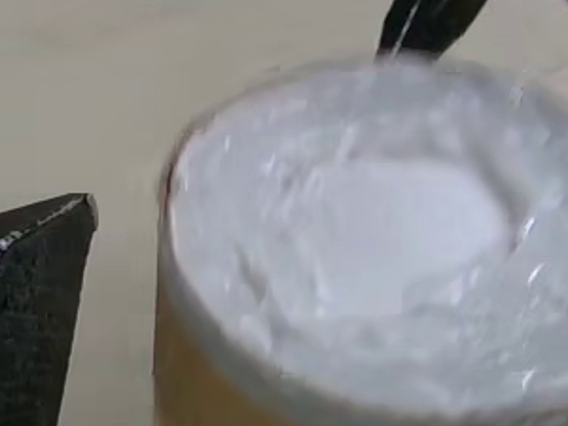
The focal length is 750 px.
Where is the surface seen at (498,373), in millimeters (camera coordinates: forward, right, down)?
(71, 20, 15)

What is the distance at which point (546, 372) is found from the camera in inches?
2.81

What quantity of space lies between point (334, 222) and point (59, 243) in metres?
0.033

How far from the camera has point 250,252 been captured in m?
0.079

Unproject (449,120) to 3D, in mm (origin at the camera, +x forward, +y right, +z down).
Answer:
(93, 21, -12)

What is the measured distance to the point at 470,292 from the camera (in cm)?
7.8

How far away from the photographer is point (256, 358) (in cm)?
7.1

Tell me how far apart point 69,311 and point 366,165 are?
4.0cm

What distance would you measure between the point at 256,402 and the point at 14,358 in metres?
0.024

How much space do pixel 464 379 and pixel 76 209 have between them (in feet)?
0.173

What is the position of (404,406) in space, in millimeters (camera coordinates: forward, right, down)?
(69, 11, 18)

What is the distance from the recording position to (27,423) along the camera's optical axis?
7.8cm

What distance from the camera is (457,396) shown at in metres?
0.070

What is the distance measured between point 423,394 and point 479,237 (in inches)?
0.81

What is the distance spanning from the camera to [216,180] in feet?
0.277

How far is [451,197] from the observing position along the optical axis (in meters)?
0.086

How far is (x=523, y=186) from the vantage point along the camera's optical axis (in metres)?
0.085
